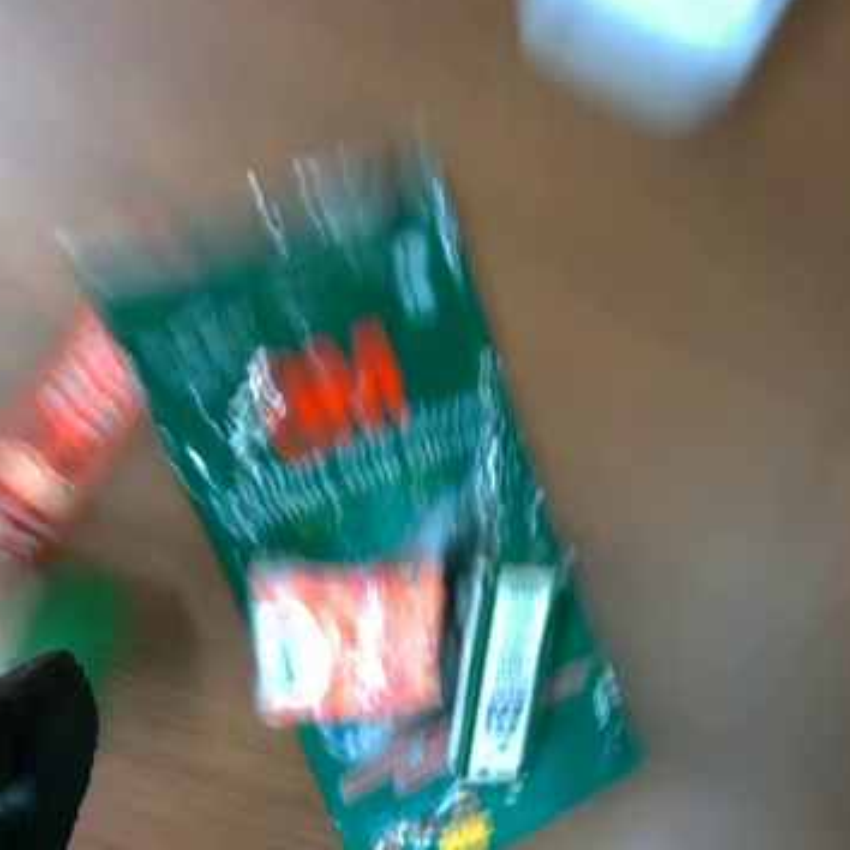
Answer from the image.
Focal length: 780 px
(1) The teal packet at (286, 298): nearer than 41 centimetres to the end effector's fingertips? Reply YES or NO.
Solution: YES
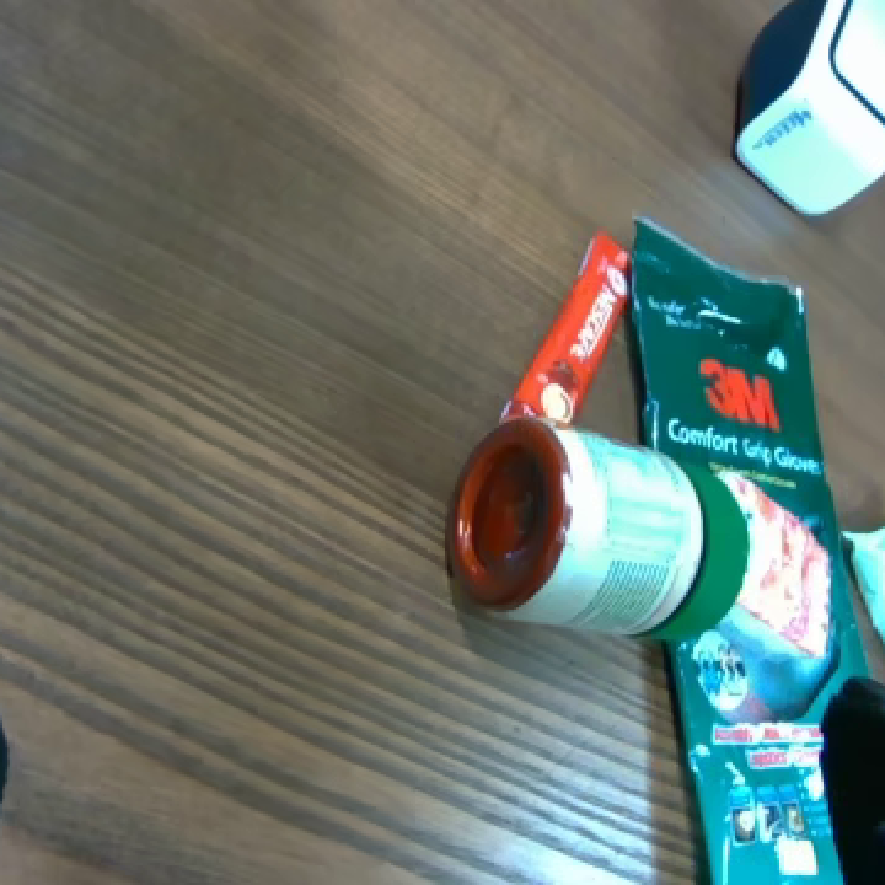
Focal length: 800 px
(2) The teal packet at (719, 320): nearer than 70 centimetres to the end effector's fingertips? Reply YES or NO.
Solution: YES
